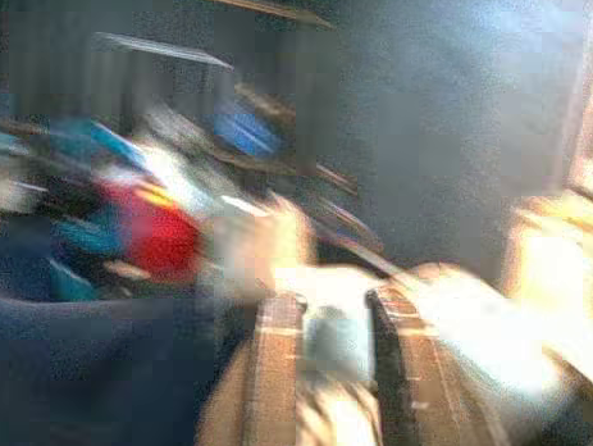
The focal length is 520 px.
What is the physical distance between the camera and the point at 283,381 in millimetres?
77

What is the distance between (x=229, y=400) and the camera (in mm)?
75

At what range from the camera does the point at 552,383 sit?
24.9 cm

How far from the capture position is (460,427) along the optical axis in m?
0.07

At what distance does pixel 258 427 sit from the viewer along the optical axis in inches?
2.74

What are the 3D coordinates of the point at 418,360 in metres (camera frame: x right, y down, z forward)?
(0.019, 0.022, 0.081)

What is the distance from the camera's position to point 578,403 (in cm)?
24.8

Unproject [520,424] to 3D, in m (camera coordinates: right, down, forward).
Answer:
(0.108, 0.097, 0.247)

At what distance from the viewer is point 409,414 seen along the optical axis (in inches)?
2.86

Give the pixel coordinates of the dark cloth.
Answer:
[41,392]

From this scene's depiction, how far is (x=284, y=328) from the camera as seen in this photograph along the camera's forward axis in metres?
0.09
